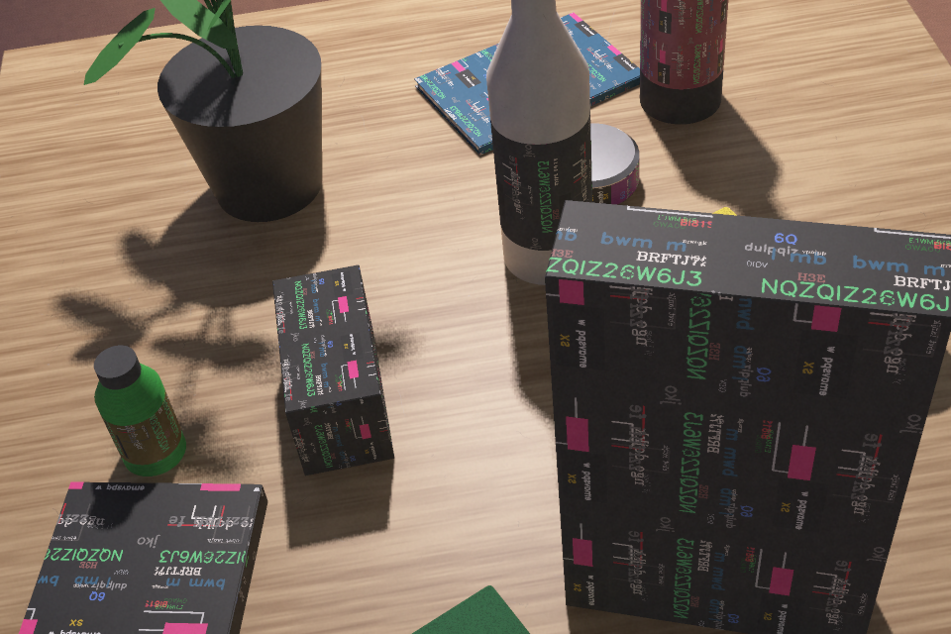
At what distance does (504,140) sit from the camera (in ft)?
3.164

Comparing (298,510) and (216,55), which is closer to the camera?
(298,510)

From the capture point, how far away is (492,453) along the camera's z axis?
37.47 inches

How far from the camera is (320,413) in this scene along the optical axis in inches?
35.56

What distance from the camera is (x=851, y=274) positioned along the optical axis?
0.614 meters

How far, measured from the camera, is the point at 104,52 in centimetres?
100.8

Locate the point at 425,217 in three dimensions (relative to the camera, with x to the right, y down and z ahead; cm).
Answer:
(-4.4, -8.7, 113.1)

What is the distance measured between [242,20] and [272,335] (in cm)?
45.9

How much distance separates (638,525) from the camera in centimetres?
77.1

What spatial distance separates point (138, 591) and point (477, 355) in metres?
0.314

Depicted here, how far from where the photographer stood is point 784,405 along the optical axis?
26.03 inches

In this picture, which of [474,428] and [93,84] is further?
[93,84]

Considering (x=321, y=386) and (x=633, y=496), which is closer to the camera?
(x=633, y=496)

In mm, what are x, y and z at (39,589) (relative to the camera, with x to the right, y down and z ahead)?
(-297, 186, 879)

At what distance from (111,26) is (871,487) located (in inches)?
83.85

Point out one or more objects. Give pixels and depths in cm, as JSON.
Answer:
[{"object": "box", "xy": [331, 370], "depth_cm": 91.8}]

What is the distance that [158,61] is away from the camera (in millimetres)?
1323

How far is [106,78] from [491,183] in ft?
1.436
